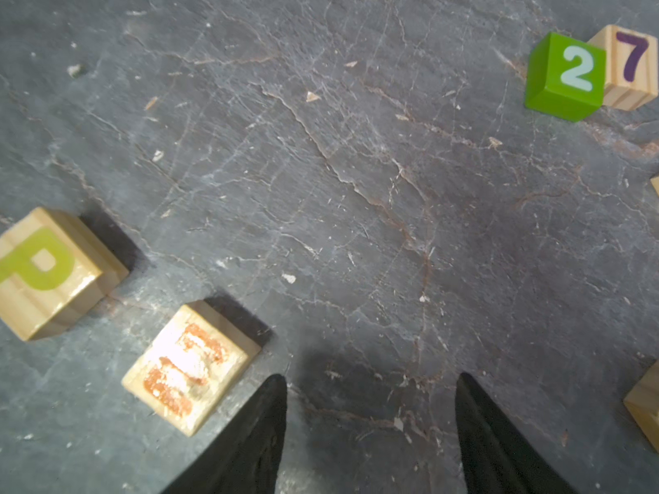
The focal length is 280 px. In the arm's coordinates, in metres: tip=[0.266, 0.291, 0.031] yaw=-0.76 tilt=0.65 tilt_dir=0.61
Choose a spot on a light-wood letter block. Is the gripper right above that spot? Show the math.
Light-wood letter block: at (52, 270)
Where the gripper would land: (365, 379)
Gap right in the picture: about -0.106 m
Gap up in the picture: about 0.039 m
Picture right, in the arm's axes = (cos(yaw), sin(yaw)) = (cos(-0.76), sin(-0.76)) = (0.725, -0.689)
Picture up, in the arm's axes = (-sin(yaw), cos(yaw)) = (0.689, 0.725)
Move = gap right * picture right + gap up * picture up = -0.106 * (0.725, -0.689) + 0.039 * (0.689, 0.725) = (-0.050, 0.101) m
New position = tip + move = (0.266, 0.291) + (-0.050, 0.101) = (0.216, 0.392) m
Length of the move = sqrt((-0.050)^2 + 0.101^2) = 0.113 m
Lined up (within 0.02 m)? 0.113 >= 0.02, so no
